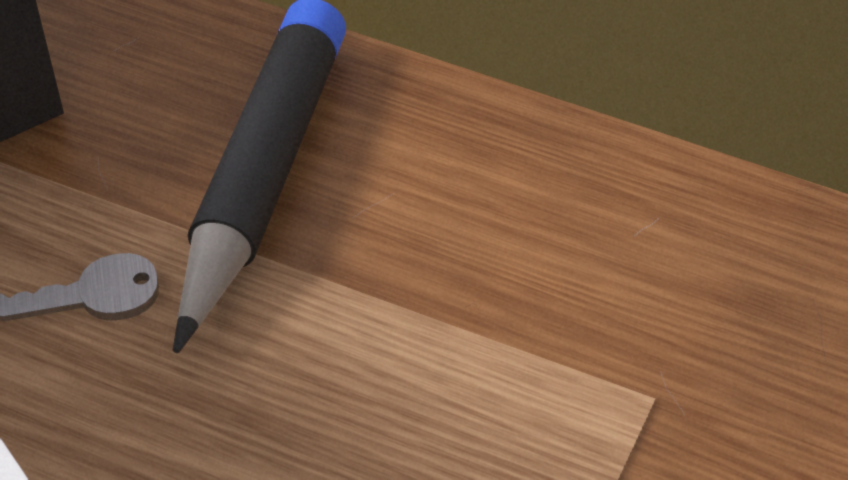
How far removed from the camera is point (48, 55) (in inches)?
15.75

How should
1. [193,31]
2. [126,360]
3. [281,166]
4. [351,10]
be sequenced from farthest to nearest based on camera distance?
[351,10], [193,31], [281,166], [126,360]

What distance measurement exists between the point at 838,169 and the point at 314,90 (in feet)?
3.191

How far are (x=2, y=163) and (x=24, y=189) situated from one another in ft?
0.040

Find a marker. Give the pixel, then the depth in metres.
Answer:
[258, 158], 0.380 metres

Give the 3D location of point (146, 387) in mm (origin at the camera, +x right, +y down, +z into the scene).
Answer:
(-64, 34, 353)

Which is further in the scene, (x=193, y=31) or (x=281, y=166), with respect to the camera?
(x=193, y=31)

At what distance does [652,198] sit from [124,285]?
0.135 m

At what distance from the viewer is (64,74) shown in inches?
16.88

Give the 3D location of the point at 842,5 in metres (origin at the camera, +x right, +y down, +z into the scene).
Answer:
(0.395, -0.221, 1.447)

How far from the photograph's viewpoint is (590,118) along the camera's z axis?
1.359ft

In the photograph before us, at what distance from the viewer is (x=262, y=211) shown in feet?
1.227

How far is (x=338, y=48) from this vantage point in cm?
42.2

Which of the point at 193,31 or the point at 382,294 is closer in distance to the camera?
the point at 382,294

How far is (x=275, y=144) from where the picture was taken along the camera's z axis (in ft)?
1.264

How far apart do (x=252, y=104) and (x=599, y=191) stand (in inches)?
3.63

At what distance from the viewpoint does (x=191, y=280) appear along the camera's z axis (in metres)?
0.359

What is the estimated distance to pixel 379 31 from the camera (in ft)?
4.686
